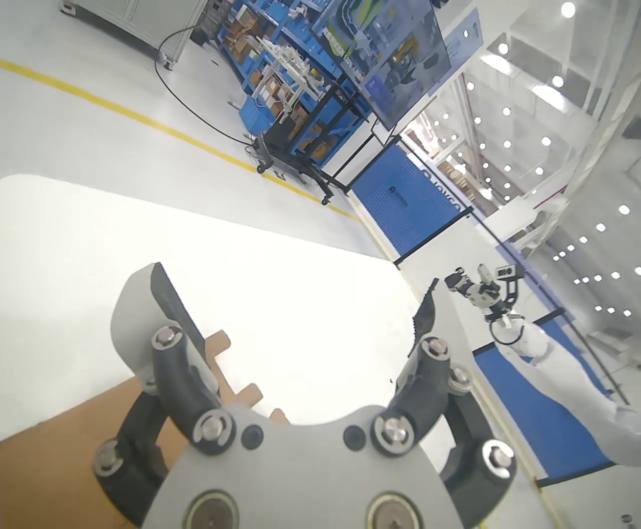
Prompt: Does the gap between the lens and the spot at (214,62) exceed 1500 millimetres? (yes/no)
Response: Yes.

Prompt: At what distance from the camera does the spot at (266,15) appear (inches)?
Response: 138.0

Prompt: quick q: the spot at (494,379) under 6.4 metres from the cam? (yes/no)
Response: Yes.

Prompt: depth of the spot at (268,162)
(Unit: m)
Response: 2.101

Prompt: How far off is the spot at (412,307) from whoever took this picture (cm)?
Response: 78.9

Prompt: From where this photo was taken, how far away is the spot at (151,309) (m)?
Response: 0.085

